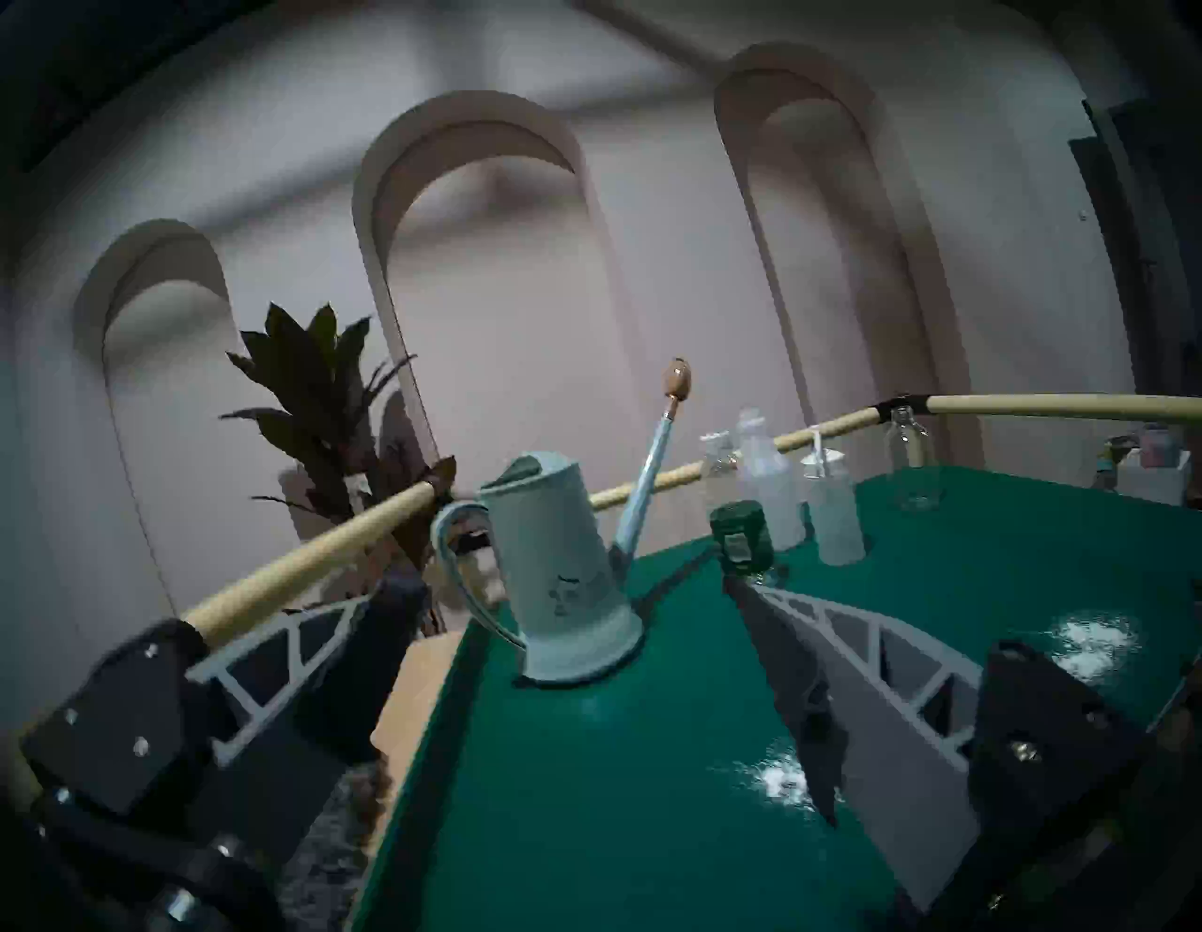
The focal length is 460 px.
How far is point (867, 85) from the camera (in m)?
1.527
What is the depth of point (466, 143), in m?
1.575
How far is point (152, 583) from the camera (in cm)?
150.9
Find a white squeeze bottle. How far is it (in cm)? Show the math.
Pixel: (766, 474)
Edge pixels: (744, 409), (789, 548)
Span in pixels = sqrt((789 - 744)^2 + (548 - 409)^2) = 146 px
Physical span ≈ 19.3 cm
Distance = focal length * physical span / span in pixels = 460 * 19.3 / 146 = 60.8 cm
